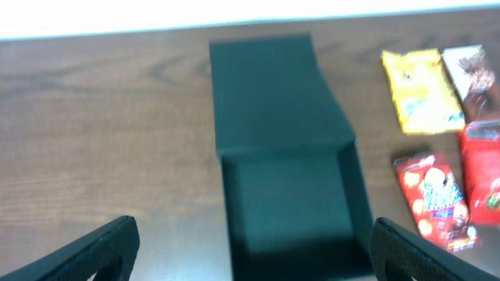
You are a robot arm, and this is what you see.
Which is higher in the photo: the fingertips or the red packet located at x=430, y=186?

the red packet located at x=430, y=186

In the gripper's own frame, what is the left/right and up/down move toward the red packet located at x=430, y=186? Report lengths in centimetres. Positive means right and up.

27.2, -16.0

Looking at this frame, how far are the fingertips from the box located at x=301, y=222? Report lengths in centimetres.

33.3

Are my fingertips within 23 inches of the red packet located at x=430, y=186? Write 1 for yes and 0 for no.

1

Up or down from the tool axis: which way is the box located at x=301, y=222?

down

